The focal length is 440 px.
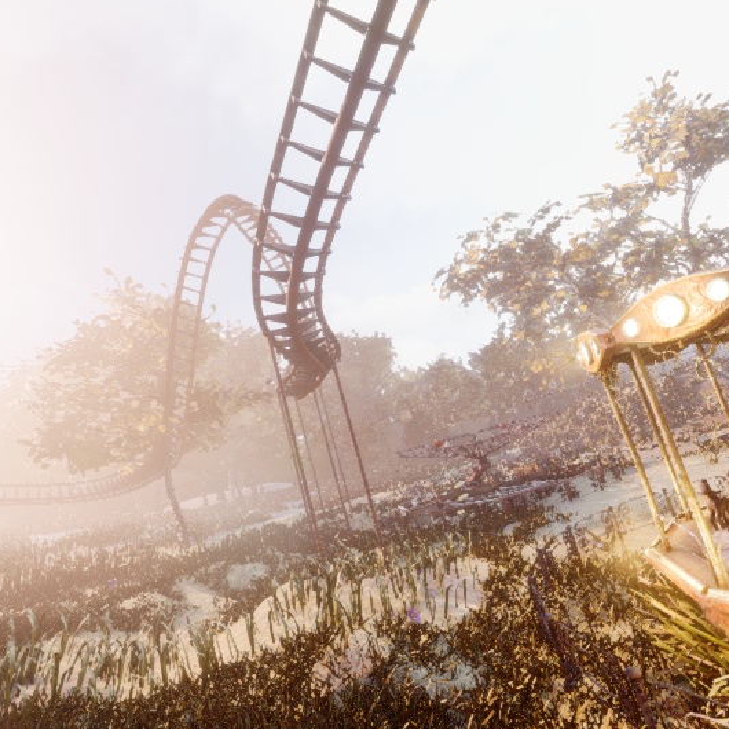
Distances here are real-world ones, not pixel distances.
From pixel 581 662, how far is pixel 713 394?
4530cm

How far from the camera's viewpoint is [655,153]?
2171 inches

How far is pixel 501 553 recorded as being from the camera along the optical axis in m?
13.9

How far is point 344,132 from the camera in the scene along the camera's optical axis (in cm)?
1078

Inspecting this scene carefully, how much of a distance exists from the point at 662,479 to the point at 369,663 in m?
18.4

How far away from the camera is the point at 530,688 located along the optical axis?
744 centimetres

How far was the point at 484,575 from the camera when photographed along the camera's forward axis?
13.2 meters

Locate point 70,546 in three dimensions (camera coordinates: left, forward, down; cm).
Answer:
(2400, 3354, 1491)

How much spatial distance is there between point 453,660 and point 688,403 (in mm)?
45704

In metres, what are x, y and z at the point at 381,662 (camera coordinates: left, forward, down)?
(-0.29, 7.56, 5.35)

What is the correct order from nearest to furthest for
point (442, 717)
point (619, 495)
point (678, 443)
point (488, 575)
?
point (442, 717)
point (488, 575)
point (619, 495)
point (678, 443)

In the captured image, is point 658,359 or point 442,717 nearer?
point 442,717

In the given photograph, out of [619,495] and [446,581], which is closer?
[446,581]

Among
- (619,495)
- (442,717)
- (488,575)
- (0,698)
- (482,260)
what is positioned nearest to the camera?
(442,717)

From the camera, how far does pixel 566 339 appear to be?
70908 mm

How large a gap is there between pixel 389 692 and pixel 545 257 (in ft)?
151

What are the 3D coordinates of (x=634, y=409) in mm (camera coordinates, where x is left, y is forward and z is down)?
(-27207, 46151, 4757)

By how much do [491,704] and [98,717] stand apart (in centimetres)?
700

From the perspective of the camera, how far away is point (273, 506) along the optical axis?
188ft

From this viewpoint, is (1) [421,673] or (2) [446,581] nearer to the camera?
(1) [421,673]

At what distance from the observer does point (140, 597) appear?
1654 cm

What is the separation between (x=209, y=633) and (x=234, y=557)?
1222 cm

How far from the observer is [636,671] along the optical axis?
5.05 m
